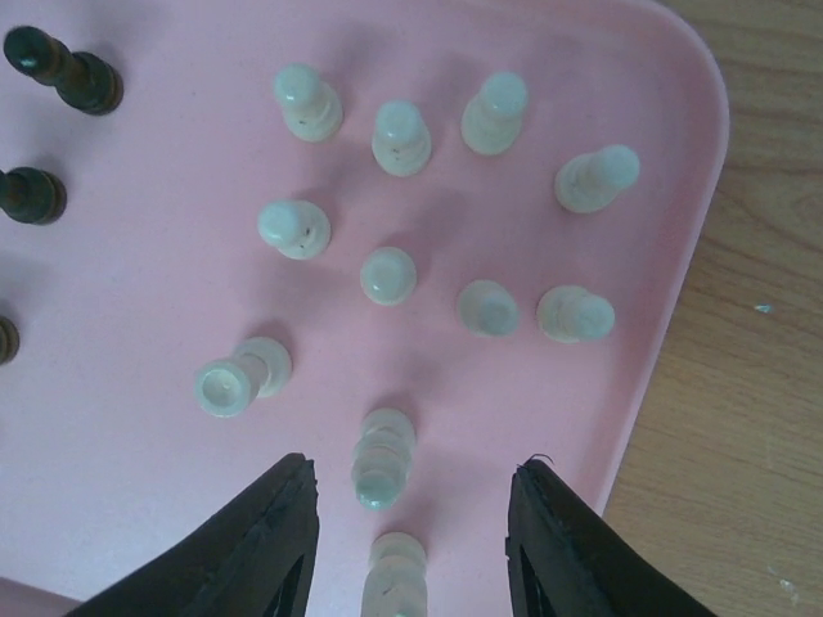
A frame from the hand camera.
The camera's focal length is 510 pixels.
[INFO] the pink tray at 138,289 depth along approach from the gripper tips: 60 mm
[INFO] the pink tray at 138,289 offset from gripper (L/R): Left by 81 mm
[INFO] the pink tray at 138,289 vertical displacement from fingertip boresight, wrist camera: Up by 14 mm
